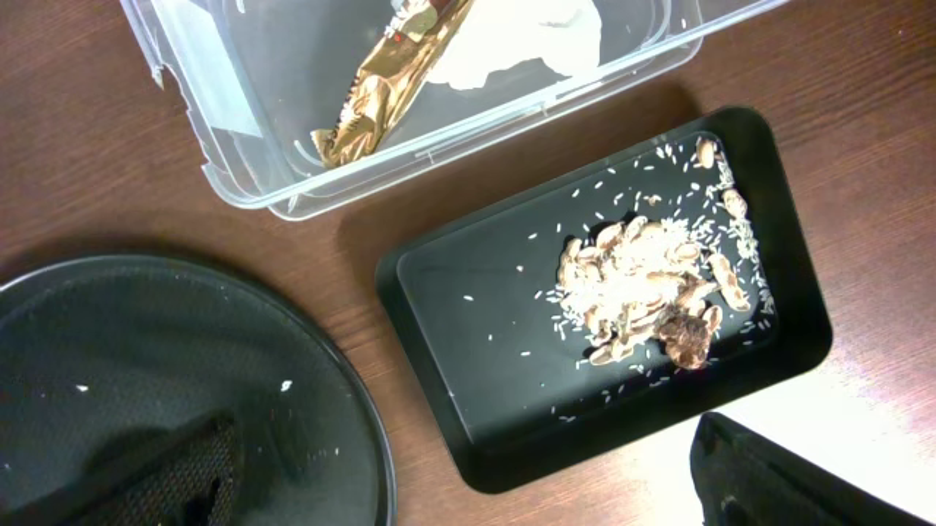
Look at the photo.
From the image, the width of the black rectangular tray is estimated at 19 cm.
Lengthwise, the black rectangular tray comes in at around 27 cm.
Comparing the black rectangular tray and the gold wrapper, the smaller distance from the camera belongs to the gold wrapper.
